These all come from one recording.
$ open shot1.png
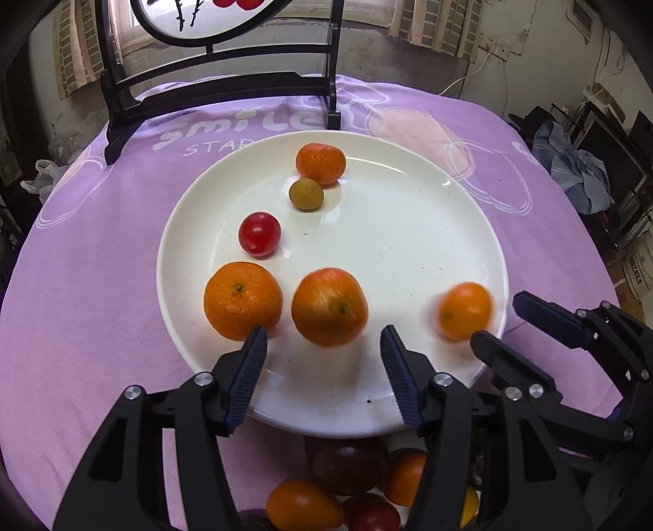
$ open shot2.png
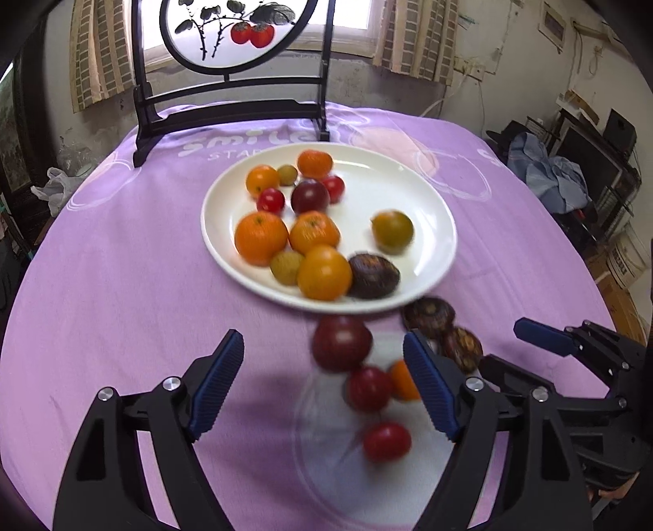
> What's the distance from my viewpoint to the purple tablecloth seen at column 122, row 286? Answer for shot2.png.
I'd say 18.6 cm.
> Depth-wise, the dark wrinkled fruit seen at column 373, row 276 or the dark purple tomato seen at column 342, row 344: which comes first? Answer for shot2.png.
The nearer one is the dark purple tomato.
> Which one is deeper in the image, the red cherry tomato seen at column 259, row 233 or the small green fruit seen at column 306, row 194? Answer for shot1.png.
The small green fruit lies farther out.
